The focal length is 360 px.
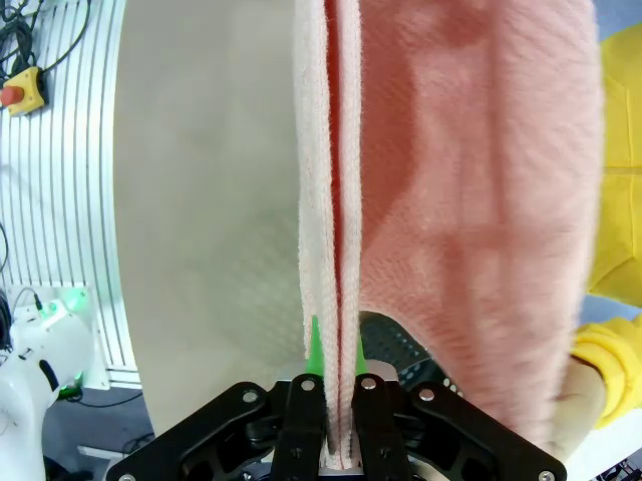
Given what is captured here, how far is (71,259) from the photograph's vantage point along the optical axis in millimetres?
605

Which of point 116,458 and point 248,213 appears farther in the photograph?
point 116,458

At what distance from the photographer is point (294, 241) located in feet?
1.708

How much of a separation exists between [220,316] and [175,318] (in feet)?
0.236

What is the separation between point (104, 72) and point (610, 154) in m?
0.807

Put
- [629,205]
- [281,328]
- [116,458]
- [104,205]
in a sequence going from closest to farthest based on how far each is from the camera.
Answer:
[629,205]
[281,328]
[104,205]
[116,458]

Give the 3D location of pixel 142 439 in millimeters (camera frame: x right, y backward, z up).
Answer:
(-982, -1624, -1048)

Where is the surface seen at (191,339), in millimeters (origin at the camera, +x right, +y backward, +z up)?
(-206, -532, -143)

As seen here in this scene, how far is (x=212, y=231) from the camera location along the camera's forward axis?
500mm

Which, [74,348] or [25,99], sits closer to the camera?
[25,99]

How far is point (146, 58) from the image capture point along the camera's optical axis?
42.8 cm

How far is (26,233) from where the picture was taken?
0.577 metres

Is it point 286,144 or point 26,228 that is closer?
point 286,144

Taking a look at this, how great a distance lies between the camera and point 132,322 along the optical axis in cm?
51.0

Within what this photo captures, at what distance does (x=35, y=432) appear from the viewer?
0.385m

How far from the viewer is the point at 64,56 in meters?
0.513

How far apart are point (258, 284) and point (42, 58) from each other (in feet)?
2.112

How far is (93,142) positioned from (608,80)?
2.687 feet

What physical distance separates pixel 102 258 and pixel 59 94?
341mm

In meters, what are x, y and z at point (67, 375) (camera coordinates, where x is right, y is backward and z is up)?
(-0.485, -0.541, -0.243)

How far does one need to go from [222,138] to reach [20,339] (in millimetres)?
533

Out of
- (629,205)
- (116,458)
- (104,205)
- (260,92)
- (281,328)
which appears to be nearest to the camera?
(629,205)

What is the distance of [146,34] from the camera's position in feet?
1.375
